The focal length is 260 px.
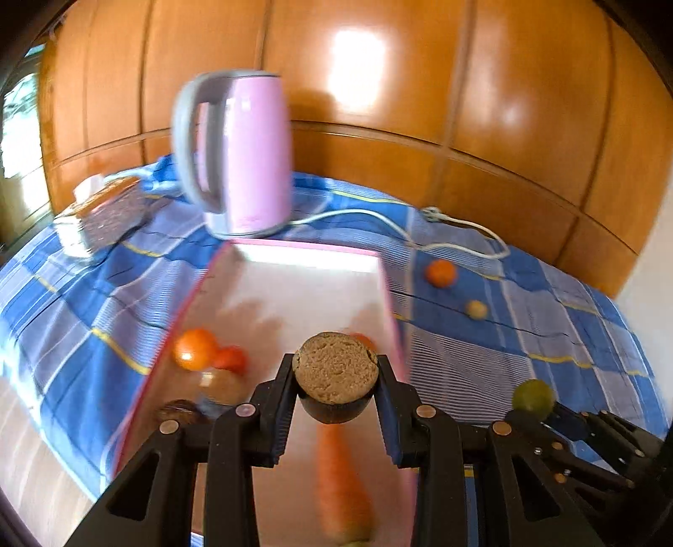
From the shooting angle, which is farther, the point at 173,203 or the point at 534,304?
the point at 173,203

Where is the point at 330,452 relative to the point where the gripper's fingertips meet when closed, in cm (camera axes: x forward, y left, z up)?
(0.9, 0.2, -6.5)

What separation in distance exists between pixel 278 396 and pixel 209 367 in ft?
0.431

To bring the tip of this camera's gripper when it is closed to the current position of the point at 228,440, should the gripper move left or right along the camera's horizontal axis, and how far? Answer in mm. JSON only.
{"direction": "left", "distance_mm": 30}

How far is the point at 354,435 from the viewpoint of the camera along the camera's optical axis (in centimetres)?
17.0

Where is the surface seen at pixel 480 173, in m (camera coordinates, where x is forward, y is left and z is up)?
(0.423, -0.296, 0.243)

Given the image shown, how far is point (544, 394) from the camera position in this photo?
119mm

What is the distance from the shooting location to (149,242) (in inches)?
13.50

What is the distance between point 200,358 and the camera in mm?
178

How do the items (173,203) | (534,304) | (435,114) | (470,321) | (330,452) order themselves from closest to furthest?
(330,452), (470,321), (534,304), (435,114), (173,203)

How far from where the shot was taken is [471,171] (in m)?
0.426

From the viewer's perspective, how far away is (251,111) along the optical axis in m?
0.248

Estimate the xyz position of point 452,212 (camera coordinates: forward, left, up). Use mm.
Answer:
(490, -251, 171)

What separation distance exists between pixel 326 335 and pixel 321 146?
470 millimetres

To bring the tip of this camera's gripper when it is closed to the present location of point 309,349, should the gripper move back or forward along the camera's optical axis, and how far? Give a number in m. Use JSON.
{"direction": "back", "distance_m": 0.025}

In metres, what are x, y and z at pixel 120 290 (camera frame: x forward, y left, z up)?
(0.239, 0.264, 0.003)

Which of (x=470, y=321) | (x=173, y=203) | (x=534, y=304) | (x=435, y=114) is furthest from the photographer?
(x=173, y=203)

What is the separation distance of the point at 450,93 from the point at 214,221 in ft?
1.557

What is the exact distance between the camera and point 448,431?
2.55 inches

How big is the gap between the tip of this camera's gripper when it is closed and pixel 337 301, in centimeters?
14.9

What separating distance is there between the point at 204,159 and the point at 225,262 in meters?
0.140

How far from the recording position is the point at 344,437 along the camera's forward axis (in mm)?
167

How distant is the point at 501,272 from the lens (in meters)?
0.379

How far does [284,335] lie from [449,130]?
468 millimetres

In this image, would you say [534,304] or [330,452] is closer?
[330,452]

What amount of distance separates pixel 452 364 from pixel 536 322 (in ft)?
0.669

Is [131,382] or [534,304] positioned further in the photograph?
[534,304]
